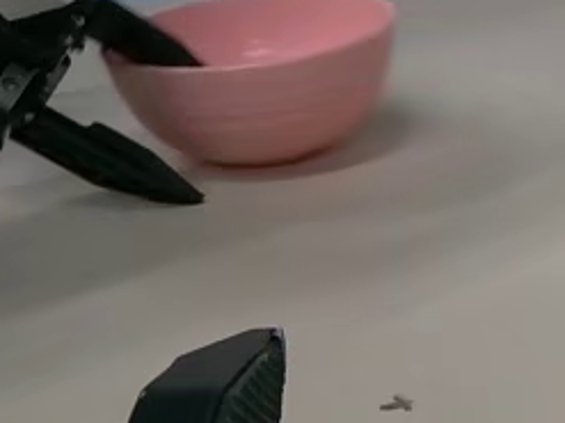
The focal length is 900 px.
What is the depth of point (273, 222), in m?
0.35
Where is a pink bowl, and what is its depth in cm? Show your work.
Pixel: (291, 81)
Opposite edges: (120, 90), (386, 66)
Apparent span = sqrt((386 - 120)**2 + (90 - 66)**2) = 267 px
Real span ~ 11.1 cm
Depth = focal length * real span / apparent span = 900 * 11.1 / 267 = 37.4 cm
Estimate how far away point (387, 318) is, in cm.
28.3
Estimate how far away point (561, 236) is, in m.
0.33
